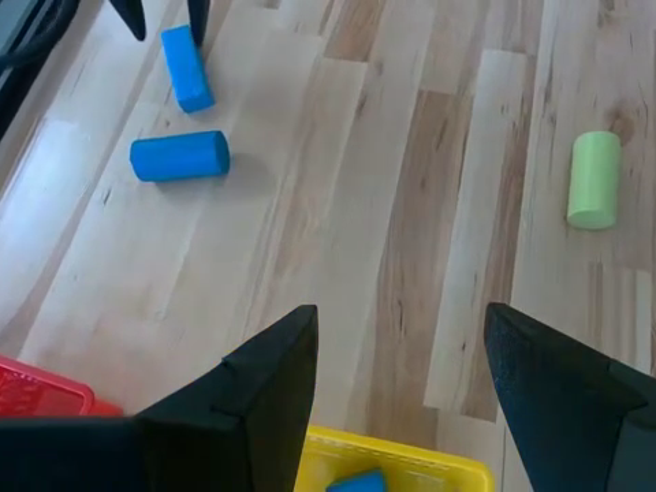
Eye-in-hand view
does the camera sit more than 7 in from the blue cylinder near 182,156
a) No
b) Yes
b
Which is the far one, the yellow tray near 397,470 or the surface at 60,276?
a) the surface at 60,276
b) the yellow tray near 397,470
a
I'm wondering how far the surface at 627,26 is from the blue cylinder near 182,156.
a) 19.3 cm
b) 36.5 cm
b
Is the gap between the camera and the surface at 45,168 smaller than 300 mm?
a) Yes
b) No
b
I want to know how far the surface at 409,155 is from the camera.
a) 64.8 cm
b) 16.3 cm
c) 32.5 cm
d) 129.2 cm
c
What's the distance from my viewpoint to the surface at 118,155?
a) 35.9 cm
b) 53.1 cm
a
